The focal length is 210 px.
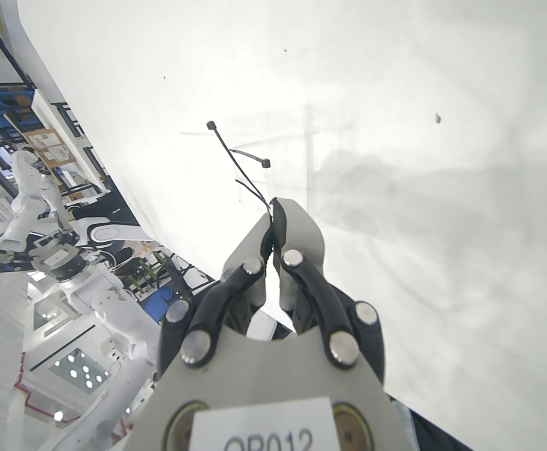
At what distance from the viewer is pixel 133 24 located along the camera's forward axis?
0.19 meters

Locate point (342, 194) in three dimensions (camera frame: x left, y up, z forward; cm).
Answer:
(-4.9, 1.5, 14.0)

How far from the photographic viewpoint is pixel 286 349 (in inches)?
2.38

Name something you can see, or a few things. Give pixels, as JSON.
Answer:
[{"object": "zip tie", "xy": [222, 139]}]

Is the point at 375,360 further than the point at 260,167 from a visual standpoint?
No

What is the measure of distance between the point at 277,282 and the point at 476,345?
0.614 feet

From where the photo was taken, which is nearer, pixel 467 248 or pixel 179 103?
pixel 467 248

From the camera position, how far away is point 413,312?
0.15 meters

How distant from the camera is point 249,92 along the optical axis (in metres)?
0.15

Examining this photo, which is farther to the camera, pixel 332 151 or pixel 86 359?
pixel 86 359

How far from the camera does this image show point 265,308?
329 millimetres

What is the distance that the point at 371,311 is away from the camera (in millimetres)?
70

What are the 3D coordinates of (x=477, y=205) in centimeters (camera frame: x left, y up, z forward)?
(-10.2, 0.5, 9.7)

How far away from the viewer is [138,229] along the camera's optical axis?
1711mm

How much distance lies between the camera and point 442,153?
9.6 cm

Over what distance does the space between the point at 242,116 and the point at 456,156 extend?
0.15 meters

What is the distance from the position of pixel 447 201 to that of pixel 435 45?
0.239 feet

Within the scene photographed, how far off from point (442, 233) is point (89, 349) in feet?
22.58
